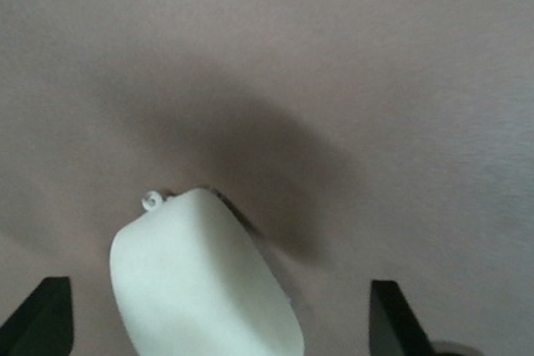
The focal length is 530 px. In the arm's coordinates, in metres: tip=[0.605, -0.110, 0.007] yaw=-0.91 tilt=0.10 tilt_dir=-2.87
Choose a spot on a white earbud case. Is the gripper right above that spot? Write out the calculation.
White earbud case: pixel (204, 318)
Spot straight below the gripper: (220, 313)
Error right in the picture ≈ -0.003 m
Error up in the picture ≈ 0.010 m
Picture right, in the arm's axes = (cos(yaw), sin(yaw)) = (cos(-0.91), sin(-0.91)) = (0.614, -0.790)
Picture up, in the arm's axes = (-sin(yaw), cos(yaw)) = (0.790, 0.614)
Move = error right × picture right + error up × picture up = -0.003 × (0.614, -0.790) + 0.010 × (0.790, 0.614) = (0.006, 0.009) m
Target = tip + move = (0.605, -0.110) + (0.006, 0.009) = (0.611, -0.101) m
Length of the move = √(0.006² + 0.009²) = 0.011 m
Lined up (within 0.02 m)? 0.011 < 0.02, so yes
